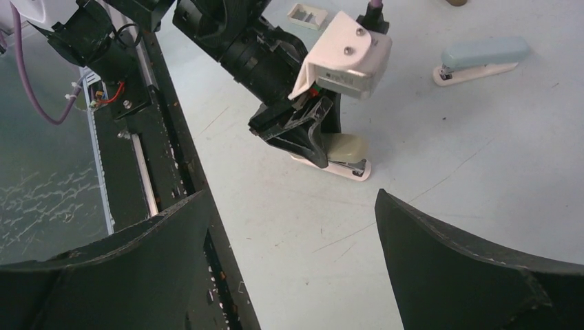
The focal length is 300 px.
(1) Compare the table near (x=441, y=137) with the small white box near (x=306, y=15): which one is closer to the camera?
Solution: the table
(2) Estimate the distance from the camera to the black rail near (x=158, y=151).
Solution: 46.3 cm
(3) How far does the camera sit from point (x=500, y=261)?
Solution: 6.7 cm
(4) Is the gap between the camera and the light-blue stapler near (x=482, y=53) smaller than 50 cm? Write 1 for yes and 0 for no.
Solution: 1
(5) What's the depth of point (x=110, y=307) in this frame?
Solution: 6.9 cm
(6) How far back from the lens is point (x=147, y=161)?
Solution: 46.1 cm
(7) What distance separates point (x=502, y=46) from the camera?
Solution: 36.2 cm
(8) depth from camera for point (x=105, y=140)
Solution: 49.0 cm
